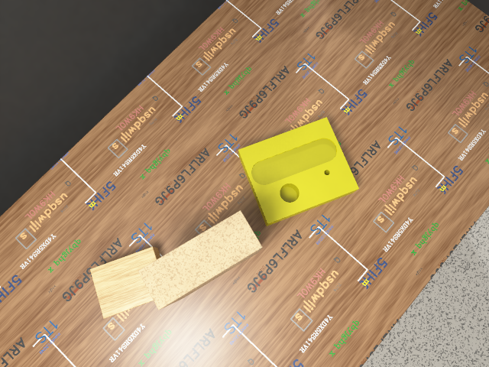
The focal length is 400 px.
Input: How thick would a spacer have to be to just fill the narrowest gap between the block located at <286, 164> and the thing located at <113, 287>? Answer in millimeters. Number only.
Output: 237
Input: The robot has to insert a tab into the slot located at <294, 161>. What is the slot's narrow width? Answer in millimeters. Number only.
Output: 54
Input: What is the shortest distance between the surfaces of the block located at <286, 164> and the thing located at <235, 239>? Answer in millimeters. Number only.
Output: 47
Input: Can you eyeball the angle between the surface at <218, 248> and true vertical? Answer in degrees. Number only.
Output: 90
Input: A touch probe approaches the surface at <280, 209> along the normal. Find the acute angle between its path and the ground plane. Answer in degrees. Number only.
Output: 90
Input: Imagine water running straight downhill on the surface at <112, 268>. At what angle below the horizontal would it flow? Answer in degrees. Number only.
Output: 0
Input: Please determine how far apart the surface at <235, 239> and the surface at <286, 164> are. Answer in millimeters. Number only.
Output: 288
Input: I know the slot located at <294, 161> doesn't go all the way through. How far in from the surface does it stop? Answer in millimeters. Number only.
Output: 6
